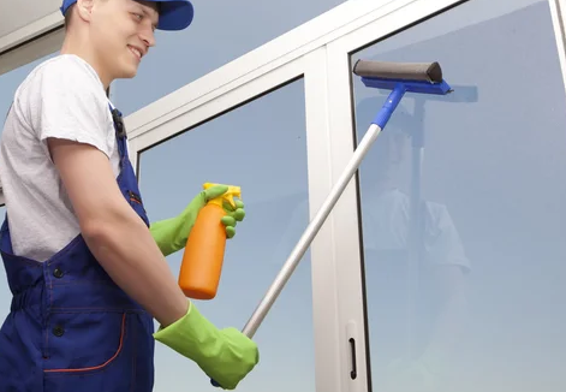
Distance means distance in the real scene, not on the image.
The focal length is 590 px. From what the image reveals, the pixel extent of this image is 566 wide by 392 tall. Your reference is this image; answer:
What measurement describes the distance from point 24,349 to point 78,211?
25 centimetres

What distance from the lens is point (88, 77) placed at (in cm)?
104

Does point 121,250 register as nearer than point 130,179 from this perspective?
Yes

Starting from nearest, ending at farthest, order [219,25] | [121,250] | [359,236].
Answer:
1. [121,250]
2. [359,236]
3. [219,25]

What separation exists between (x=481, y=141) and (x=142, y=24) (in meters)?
0.75

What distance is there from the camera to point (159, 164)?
2.06 meters

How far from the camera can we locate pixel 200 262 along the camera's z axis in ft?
3.87

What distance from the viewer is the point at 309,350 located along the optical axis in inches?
58.9

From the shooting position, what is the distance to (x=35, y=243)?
40.1 inches

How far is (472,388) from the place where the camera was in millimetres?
1176

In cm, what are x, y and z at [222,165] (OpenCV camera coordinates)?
(-19, -10, 191)

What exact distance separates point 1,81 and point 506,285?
8.28ft

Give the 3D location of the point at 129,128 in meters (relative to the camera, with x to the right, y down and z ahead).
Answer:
(-0.54, -0.24, 2.09)

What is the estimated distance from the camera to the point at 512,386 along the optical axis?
1119mm

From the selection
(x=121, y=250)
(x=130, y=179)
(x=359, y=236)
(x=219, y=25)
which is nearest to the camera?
(x=121, y=250)

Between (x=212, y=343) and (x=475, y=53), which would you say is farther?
(x=475, y=53)

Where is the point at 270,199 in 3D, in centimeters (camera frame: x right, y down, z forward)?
(-4, 1, 174)

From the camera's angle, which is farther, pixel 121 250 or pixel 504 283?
pixel 504 283

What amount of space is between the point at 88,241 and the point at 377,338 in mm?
691

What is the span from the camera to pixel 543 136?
114 cm

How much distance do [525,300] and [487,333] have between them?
0.10 metres

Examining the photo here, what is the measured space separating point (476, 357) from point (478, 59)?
24.8 inches

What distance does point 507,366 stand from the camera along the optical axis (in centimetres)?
113
